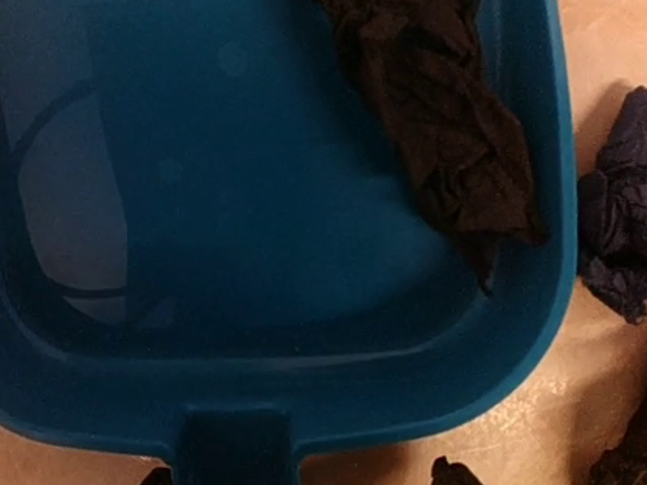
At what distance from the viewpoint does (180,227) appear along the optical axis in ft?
0.330

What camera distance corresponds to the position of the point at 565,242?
83 millimetres

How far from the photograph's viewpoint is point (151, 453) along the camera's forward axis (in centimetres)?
8.0

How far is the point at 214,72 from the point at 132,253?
0.124ft

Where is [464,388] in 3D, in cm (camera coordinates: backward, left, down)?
(-8.6, -2.3, 2.4)

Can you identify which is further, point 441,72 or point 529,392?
point 529,392

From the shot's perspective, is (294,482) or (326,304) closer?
(294,482)

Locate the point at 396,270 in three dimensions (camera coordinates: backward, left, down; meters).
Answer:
(-0.103, -0.014, 0.005)

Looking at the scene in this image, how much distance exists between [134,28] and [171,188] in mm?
33

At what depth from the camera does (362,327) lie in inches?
4.06

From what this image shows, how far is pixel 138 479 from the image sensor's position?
0.107 meters

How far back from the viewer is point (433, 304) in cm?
10.3

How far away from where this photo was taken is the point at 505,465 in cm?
11.0

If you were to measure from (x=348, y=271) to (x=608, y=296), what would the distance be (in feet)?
0.162

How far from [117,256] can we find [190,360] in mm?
24

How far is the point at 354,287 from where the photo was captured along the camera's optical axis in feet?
0.337

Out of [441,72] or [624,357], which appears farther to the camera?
[624,357]

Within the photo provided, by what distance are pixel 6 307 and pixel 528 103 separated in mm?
108

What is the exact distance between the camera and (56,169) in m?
0.099

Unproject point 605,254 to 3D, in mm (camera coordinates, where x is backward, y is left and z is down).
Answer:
(-94, -53, 3)
